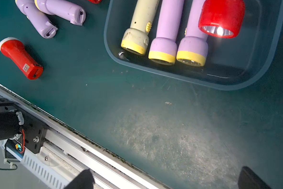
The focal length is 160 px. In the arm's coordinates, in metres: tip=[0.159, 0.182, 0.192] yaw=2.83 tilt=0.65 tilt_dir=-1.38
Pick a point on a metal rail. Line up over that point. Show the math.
Metal rail: pixel (109, 159)
Going straight down, the gripper lands at: (199, 133)
Gap right in the image ≈ -0.179 m
Gap up in the image ≈ -0.059 m
Image right, in the arm's axes = (cos(yaw), sin(yaw)) = (cos(2.83), sin(2.83)) = (-0.952, 0.307)
Image up, in the arm's axes = (-sin(yaw), cos(yaw)) = (-0.307, -0.952)
Move = gap right × image right + gap up × image up = -0.179 × (-0.952, 0.307) + (-0.059) × (-0.307, -0.952) = (0.189, 0.001) m
Goal = tip + move = (0.159, 0.182) + (0.189, 0.001) = (0.348, 0.183) m
Length of the move = √(0.189² + 0.001²) = 0.189 m
Lined up before moving (within 0.02 m)? 0.189 ≥ 0.02, so no
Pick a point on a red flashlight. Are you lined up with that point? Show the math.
Red flashlight: pixel (227, 0)
Going straight down, the gripper lands at: (199, 133)
Gap right in the image ≈ 0.043 m
Gap up in the image ≈ 0.145 m
Image right, in the arm's axes = (cos(yaw), sin(yaw)) = (cos(2.83), sin(2.83)) = (-0.952, 0.307)
Image up, in the arm's axes = (-sin(yaw), cos(yaw)) = (-0.307, -0.952)
Move = gap right × image right + gap up × image up = 0.043 × (-0.952, 0.307) + 0.145 × (-0.307, -0.952) = (-0.085, -0.125) m
Goal = tip + move = (0.159, 0.182) + (-0.085, -0.125) = (0.074, 0.057) m
Length of the move = √((-0.085)² + (-0.125)²) = 0.151 m
Lined up (within 0.02 m)? 0.151 ≥ 0.02, so no
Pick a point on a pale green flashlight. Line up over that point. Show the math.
Pale green flashlight: pixel (142, 18)
Going straight down, the gripper lands at: (199, 133)
Gap right in the image ≈ -0.089 m
Gap up in the image ≈ 0.182 m
Image right, in the arm's axes = (cos(yaw), sin(yaw)) = (cos(2.83), sin(2.83)) = (-0.952, 0.307)
Image up, in the arm's axes = (-sin(yaw), cos(yaw)) = (-0.307, -0.952)
Move = gap right × image right + gap up × image up = -0.089 × (-0.952, 0.307) + 0.182 × (-0.307, -0.952) = (0.029, -0.201) m
Goal = tip + move = (0.159, 0.182) + (0.029, -0.201) = (0.188, -0.019) m
Length of the move = √(0.029² + (-0.201)²) = 0.203 m
Lined up before moving (within 0.02 m)? 0.203 ≥ 0.02, so no
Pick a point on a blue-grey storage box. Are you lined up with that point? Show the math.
Blue-grey storage box: pixel (279, 27)
Going straight down, the gripper lands at: (199, 133)
Gap right in the image ≈ 0.099 m
Gap up in the image ≈ 0.125 m
Image right, in the arm's axes = (cos(yaw), sin(yaw)) = (cos(2.83), sin(2.83)) = (-0.952, 0.307)
Image up, in the arm's axes = (-sin(yaw), cos(yaw)) = (-0.307, -0.952)
Move = gap right × image right + gap up × image up = 0.099 × (-0.952, 0.307) + 0.125 × (-0.307, -0.952) = (-0.133, -0.089) m
Goal = tip + move = (0.159, 0.182) + (-0.133, -0.089) = (0.026, 0.093) m
Length of the move = √((-0.133)² + (-0.089)²) = 0.160 m
Lined up (within 0.02 m)? 0.160 ≥ 0.02, so no
